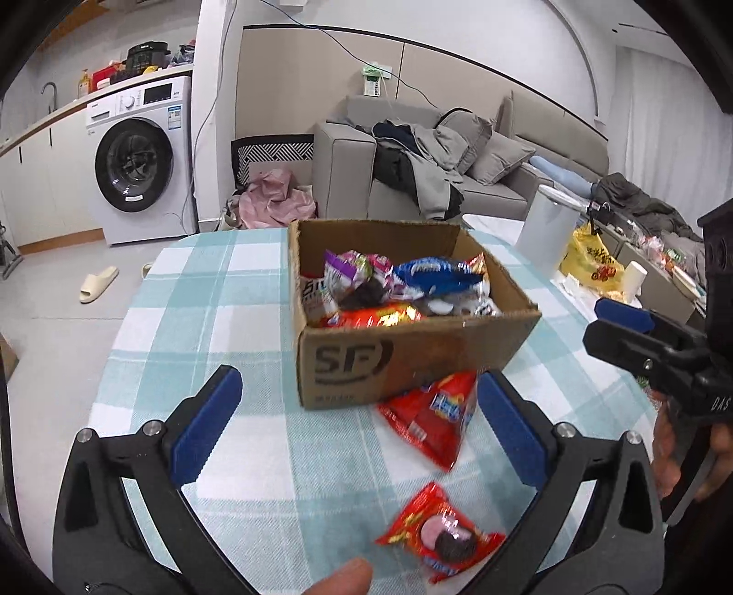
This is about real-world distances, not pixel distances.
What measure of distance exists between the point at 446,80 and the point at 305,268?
2.21 metres

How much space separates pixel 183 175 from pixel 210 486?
1.54 meters

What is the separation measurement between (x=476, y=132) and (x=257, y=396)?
1.98 metres

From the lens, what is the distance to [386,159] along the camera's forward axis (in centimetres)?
142.8

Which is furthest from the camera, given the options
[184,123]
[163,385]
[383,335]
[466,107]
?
[466,107]

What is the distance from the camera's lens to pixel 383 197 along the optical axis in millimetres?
1567

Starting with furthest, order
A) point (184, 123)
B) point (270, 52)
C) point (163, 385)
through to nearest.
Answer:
point (270, 52) > point (184, 123) > point (163, 385)

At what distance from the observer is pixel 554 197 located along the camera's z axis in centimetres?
65.3

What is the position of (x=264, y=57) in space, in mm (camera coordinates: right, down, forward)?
(-629, -1523, 1320)

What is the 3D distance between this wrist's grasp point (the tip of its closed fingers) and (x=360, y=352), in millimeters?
86

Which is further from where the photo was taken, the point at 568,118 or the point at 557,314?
the point at 568,118

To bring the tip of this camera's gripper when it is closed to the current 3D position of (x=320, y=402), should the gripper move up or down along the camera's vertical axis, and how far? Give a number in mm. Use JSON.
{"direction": "down", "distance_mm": 78}

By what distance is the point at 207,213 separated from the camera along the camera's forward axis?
1436mm

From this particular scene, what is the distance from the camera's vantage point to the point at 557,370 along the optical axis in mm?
340

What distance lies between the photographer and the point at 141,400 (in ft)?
0.75

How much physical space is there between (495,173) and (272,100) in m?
1.63

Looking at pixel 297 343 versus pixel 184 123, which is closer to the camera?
pixel 297 343

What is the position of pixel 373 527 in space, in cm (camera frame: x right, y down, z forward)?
(1.2, 20.7, 17.7)

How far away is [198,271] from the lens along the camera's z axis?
0.43m

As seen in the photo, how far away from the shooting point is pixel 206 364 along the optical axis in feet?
0.96

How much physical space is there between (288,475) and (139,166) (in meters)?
1.69

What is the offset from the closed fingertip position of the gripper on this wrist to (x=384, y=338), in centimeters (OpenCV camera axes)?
(1.9, 0.3, 7.8)

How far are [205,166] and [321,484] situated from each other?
5.129 feet

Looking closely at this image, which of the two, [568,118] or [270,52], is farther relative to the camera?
[568,118]

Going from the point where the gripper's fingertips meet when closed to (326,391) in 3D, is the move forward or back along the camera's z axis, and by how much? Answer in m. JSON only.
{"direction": "forward", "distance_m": 0.116}

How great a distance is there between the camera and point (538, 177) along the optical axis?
5.176ft

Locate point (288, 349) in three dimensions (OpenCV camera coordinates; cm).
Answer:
(-8.6, 7.5, 33.2)
